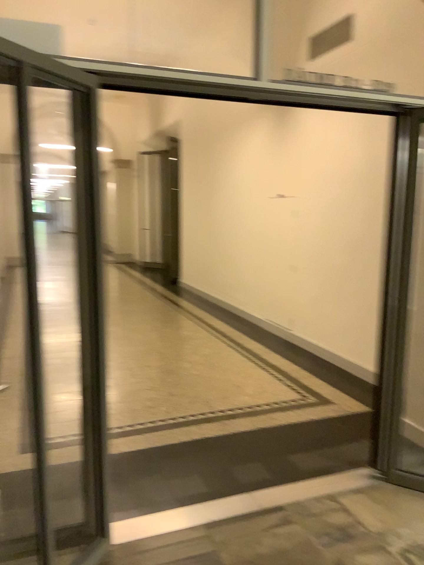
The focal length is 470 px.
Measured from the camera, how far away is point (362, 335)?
14.9 ft

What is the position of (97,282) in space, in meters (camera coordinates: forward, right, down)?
(2.10, -0.51, 0.03)

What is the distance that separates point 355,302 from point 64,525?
11.1ft

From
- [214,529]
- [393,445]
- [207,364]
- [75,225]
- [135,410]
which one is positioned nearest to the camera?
[75,225]

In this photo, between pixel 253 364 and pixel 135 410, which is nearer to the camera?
pixel 135 410

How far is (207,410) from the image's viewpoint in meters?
3.72

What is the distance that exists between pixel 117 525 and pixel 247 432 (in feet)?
4.16

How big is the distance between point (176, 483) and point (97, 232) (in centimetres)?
156

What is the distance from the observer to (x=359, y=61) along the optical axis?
4449mm

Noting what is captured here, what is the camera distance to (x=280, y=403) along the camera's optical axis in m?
3.88

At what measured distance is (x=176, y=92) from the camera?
6.95ft

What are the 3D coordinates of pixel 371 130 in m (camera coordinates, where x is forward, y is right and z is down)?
(4.32, 1.47, -1.34)

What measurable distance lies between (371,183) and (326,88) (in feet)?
7.11

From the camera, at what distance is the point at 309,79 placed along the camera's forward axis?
7.85 feet

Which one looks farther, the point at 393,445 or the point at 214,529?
the point at 393,445

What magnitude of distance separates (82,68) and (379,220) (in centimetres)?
320

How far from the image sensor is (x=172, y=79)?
6.87ft

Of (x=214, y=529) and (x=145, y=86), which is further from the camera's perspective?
(x=214, y=529)

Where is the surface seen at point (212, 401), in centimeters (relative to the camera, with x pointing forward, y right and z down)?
(391, 1, 104)

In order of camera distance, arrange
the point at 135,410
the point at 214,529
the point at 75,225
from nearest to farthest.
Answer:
the point at 75,225 < the point at 214,529 < the point at 135,410

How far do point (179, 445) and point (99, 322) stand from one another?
1402mm

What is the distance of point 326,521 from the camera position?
2416 millimetres

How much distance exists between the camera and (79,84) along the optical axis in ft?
5.97
